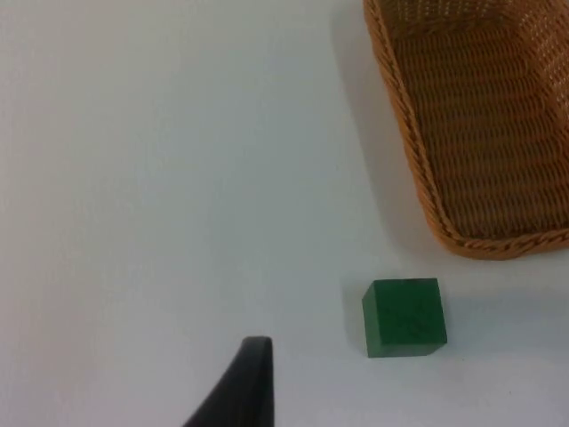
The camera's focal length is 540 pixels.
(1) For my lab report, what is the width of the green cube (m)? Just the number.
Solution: 0.064
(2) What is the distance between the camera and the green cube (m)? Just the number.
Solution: 0.392
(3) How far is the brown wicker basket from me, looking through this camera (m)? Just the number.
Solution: 0.417
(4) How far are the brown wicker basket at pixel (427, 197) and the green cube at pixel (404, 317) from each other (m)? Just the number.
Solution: 0.094
